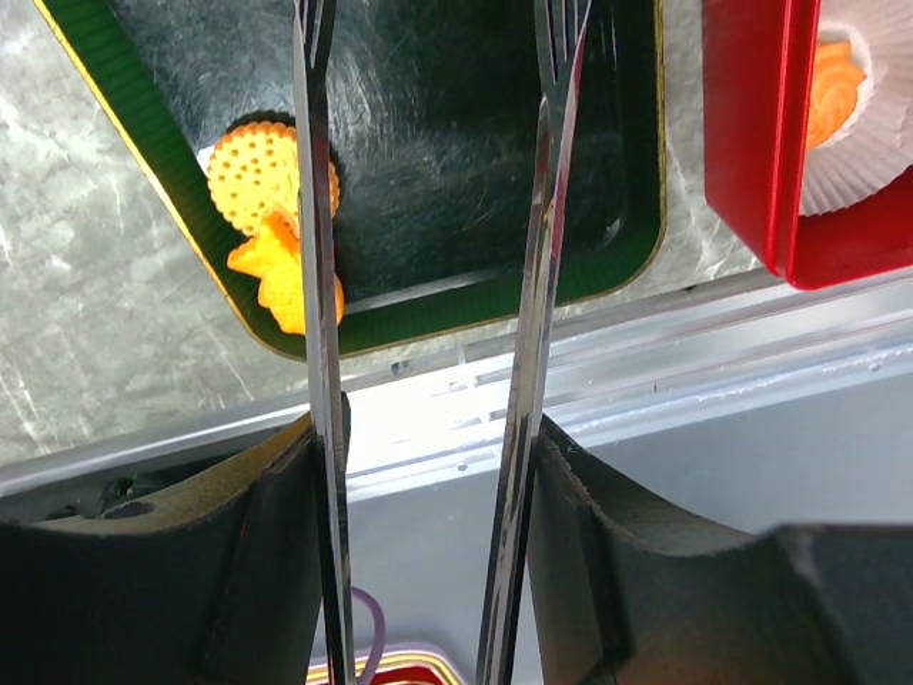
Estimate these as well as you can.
If this photo were rotated a quarter turn anticlockwise, which part would the orange cookie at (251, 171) end up in, top or bottom?
bottom
To get closer to the orange cookie, which way should the gripper slide sideways in the camera's view, left or right?
left
